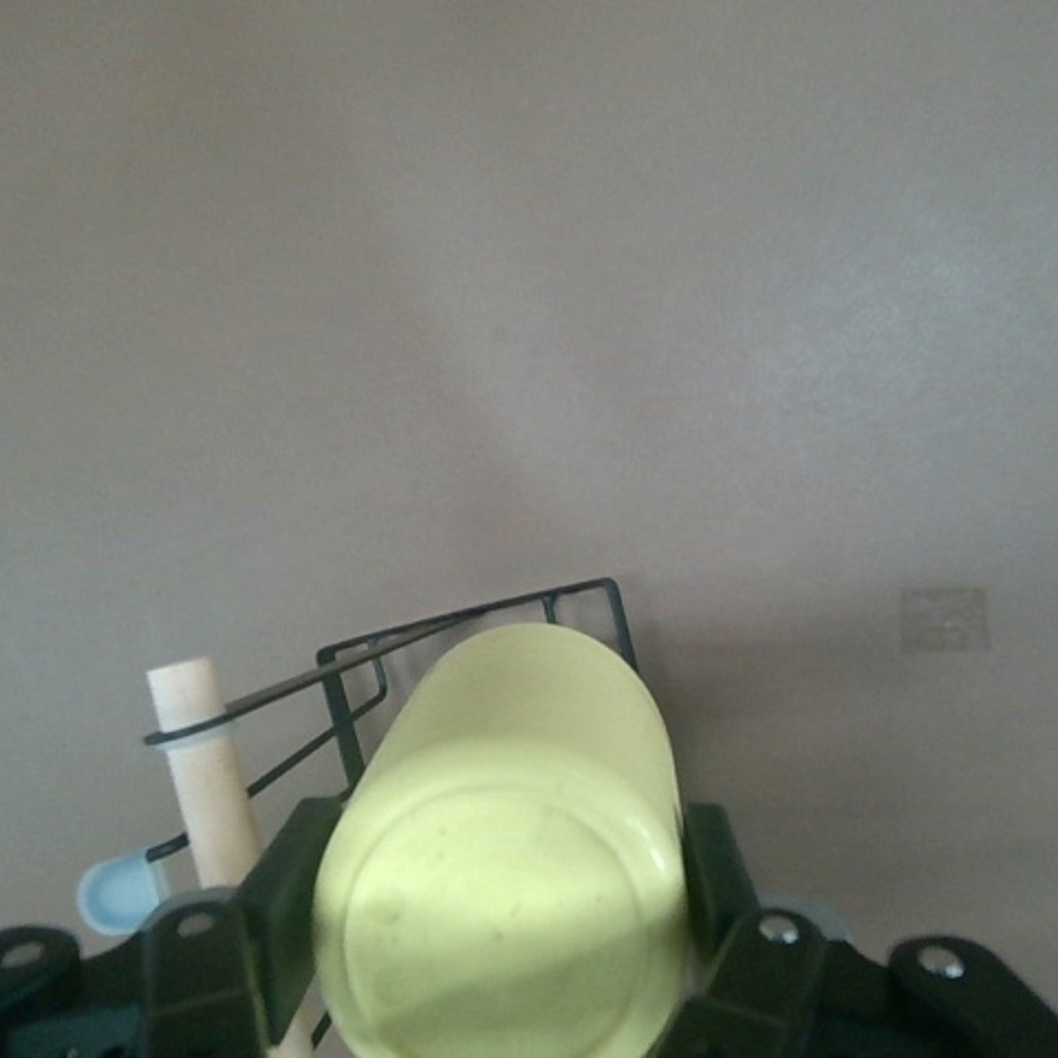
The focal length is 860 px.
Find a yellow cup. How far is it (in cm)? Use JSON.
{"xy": [503, 887], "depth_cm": 12.4}
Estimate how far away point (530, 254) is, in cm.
34.4
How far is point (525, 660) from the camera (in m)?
0.177
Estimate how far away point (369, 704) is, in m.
0.370
